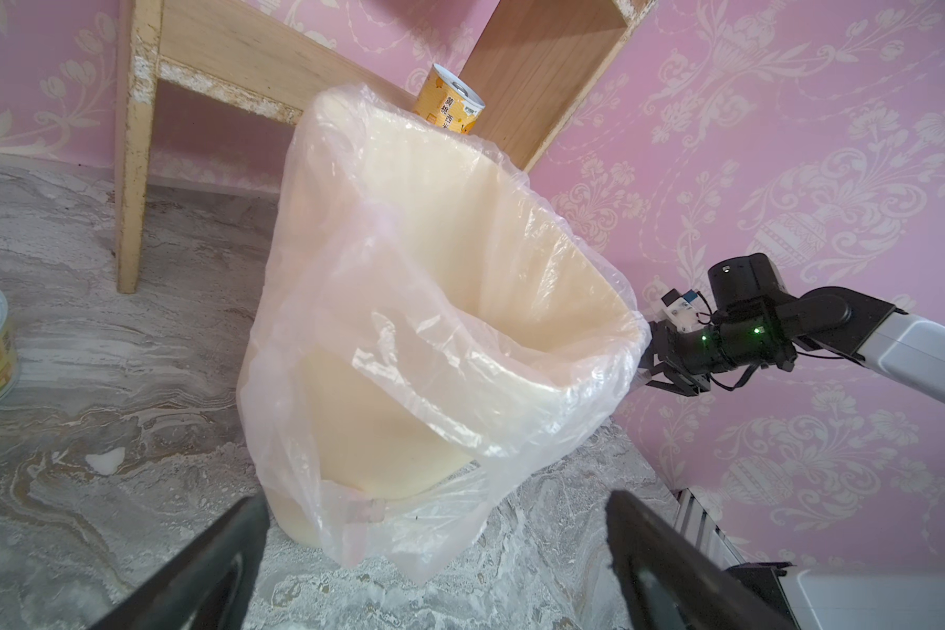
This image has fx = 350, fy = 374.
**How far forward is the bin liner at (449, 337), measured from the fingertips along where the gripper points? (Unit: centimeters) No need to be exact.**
4 cm

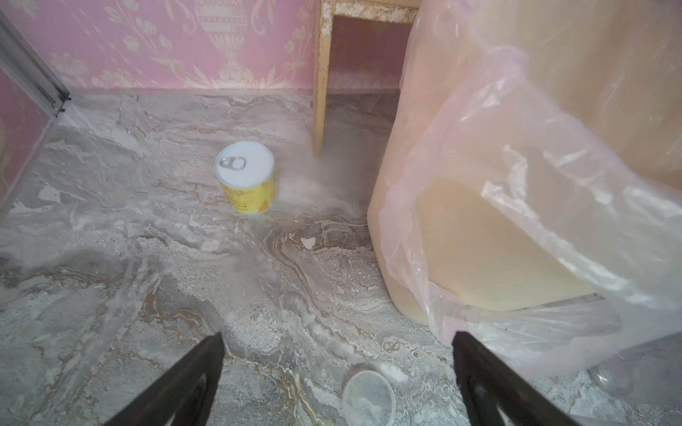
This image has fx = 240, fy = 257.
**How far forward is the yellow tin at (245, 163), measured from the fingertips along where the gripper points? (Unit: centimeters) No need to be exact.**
25 cm

